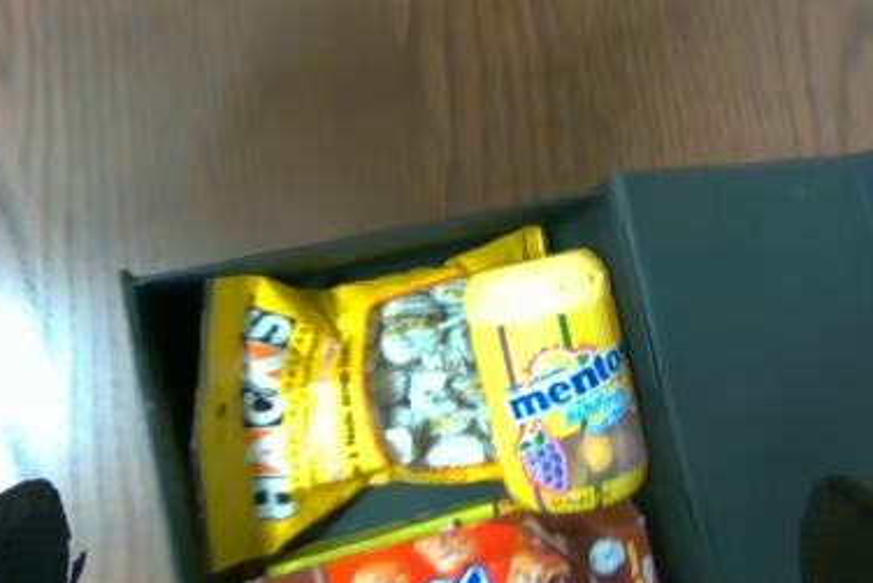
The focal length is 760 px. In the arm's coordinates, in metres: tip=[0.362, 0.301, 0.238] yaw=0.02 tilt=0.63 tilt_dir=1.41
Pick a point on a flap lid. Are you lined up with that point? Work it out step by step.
Flap lid: pixel (848, 335)
Going straight down, the gripper lands at: (355, 450)
Error right in the image ≈ 0.226 m
Error up in the image ≈ 0.051 m
Image right, in the arm's axes = (cos(yaw), sin(yaw)) = (cos(0.02), sin(0.02)) = (1.000, 0.020)
Image up, in the arm's axes = (-sin(yaw), cos(yaw)) = (-0.020, 1.000)
Move = error right × image right + error up × image up = 0.226 × (1.000, 0.020) + 0.051 × (-0.020, 1.000) = (0.225, 0.056) m
Target = tip + move = (0.362, 0.301) + (0.225, 0.056) = (0.587, 0.357) m
Length of the move = √(0.225² + 0.056²) = 0.232 m
Lined up (within 0.02 m)? 0.232 ≥ 0.02, so no
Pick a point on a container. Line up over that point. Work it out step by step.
Container: pixel (163, 456)
Going straight down, the gripper lands at: (355, 450)
Error right in the image ≈ -0.066 m
Error up in the image ≈ -0.001 m
Image right, in the arm's axes = (cos(yaw), sin(yaw)) = (cos(0.02), sin(0.02)) = (1.000, 0.020)
Image up, in the arm's axes = (-sin(yaw), cos(yaw)) = (-0.020, 1.000)
Move = error right × image right + error up × image up = -0.066 × (1.000, 0.020) + (-0.001) × (-0.020, 1.000) = (-0.066, -0.002) m
Target = tip + move = (0.362, 0.301) + (-0.066, -0.002) = (0.296, 0.299) m
Length of the move = √((-0.066)² + (-0.002)²) = 0.066 m
Already lined up (within 0.02 m)? 0.066 ≥ 0.02, so no
